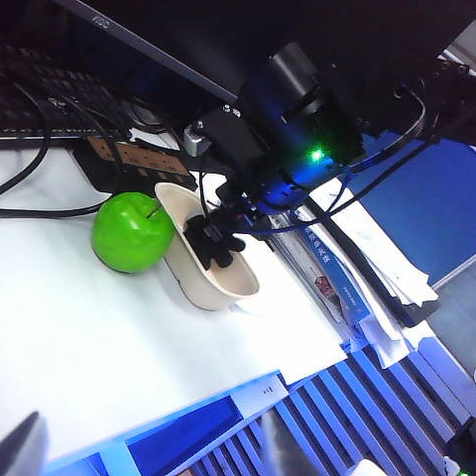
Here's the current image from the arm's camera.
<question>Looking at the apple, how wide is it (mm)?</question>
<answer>Approx. 81 millimeters.</answer>
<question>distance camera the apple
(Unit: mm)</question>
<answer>Approx. 432 millimeters.</answer>
